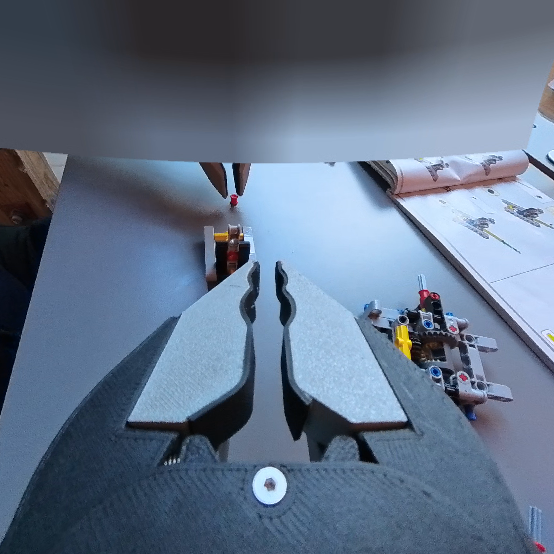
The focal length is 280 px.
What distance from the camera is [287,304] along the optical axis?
10.7 centimetres

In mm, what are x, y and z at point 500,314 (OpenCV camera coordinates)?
(180, 31, 234)

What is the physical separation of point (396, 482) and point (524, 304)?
261 mm

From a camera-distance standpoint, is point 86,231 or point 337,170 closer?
point 86,231

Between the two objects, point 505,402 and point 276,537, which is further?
point 505,402

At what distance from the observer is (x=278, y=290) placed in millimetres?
130

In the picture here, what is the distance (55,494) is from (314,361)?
6.1 cm

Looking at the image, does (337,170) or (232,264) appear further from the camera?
(337,170)

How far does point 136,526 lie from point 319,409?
41 mm

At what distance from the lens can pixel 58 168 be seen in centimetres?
135.6

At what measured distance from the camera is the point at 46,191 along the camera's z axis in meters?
0.975

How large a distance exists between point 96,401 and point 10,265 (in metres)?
0.385

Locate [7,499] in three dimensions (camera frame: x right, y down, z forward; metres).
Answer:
(-0.128, 0.106, 0.124)

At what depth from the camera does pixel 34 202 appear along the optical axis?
938mm

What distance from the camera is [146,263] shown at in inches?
8.75

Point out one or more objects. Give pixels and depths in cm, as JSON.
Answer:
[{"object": "wooden support", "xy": [4, 184], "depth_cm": 87.5}, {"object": "small grey-framed assembly", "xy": [219, 250], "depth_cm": 20.1}, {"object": "grey table", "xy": [121, 282], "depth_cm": 20.9}]

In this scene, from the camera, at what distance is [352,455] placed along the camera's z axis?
5.6 cm

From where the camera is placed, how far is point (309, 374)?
74mm
